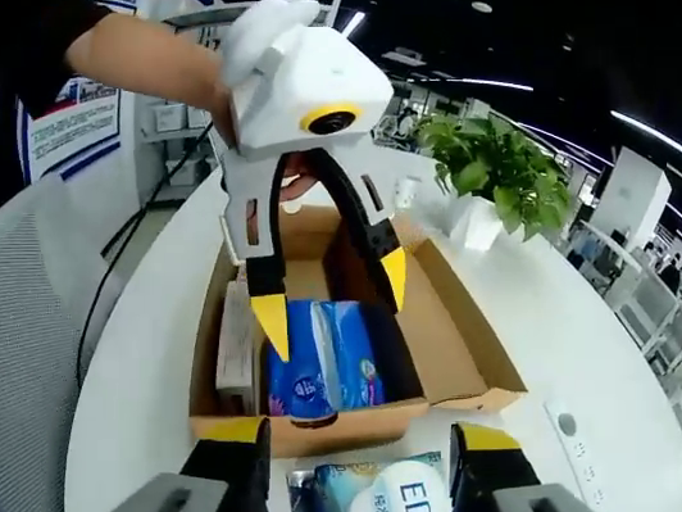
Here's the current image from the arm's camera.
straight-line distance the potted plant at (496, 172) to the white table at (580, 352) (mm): 390
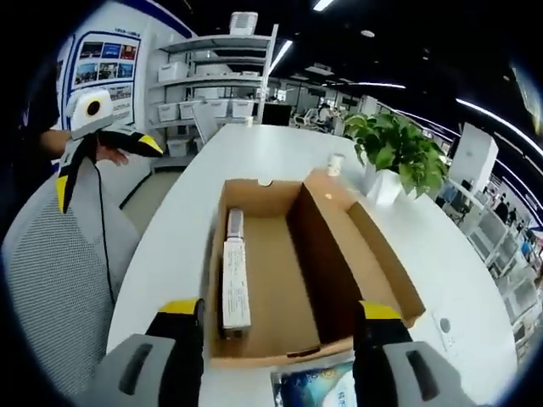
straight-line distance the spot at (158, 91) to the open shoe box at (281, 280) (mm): 2651
